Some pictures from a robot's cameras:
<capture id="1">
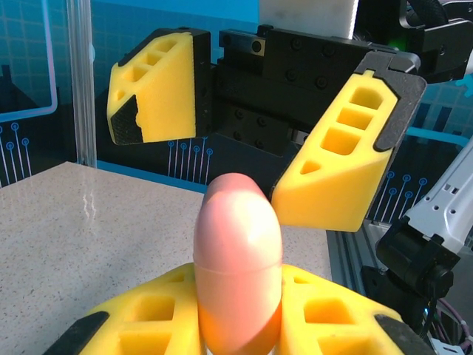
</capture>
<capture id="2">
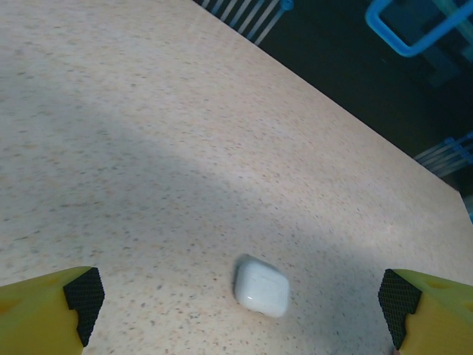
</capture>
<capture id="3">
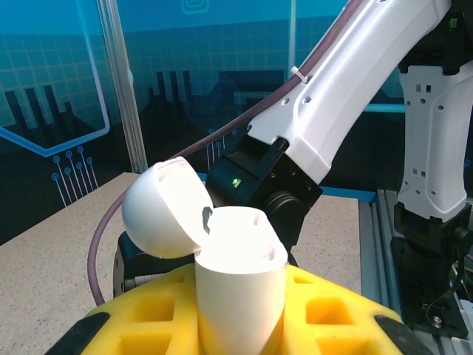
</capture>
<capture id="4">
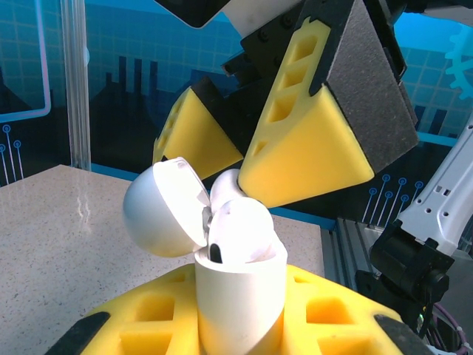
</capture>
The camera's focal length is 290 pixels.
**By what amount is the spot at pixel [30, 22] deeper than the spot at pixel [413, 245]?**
Around 10.1 inches

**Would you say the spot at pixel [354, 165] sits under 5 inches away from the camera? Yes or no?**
Yes

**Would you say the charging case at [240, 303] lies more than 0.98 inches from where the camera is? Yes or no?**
Yes

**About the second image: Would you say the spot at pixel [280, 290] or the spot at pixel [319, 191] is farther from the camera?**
The spot at pixel [319, 191]

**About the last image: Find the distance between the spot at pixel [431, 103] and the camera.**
Around 23.7 inches

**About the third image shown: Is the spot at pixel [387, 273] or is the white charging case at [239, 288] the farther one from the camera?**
The spot at pixel [387, 273]

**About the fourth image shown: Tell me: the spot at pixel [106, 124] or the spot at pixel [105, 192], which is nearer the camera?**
The spot at pixel [105, 192]

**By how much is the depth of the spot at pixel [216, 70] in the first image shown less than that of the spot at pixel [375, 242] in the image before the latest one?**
15.4 inches

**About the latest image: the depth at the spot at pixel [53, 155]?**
Around 29.6 inches

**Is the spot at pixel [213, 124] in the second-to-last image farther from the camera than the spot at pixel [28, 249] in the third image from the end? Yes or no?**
Yes

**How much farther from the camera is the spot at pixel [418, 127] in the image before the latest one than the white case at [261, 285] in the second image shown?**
2.1 inches

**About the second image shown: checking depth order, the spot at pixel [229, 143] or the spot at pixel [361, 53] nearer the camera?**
The spot at pixel [229, 143]

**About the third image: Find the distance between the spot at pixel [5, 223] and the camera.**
Around 23.9 inches

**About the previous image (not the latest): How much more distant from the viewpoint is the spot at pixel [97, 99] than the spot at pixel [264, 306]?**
Around 29.2 inches

